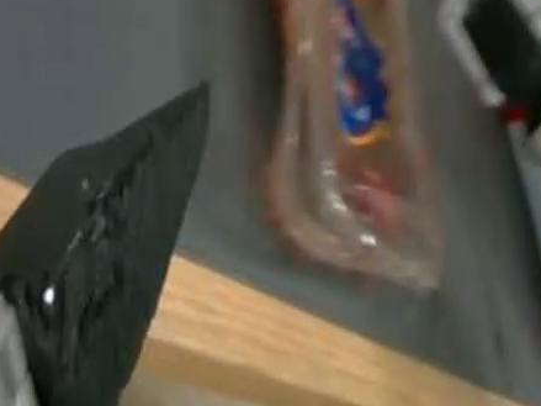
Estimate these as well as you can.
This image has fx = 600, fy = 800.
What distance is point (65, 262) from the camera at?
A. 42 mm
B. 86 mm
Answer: B.
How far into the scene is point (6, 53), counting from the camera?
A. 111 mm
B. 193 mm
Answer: B.
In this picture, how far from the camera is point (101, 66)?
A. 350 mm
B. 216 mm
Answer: B.
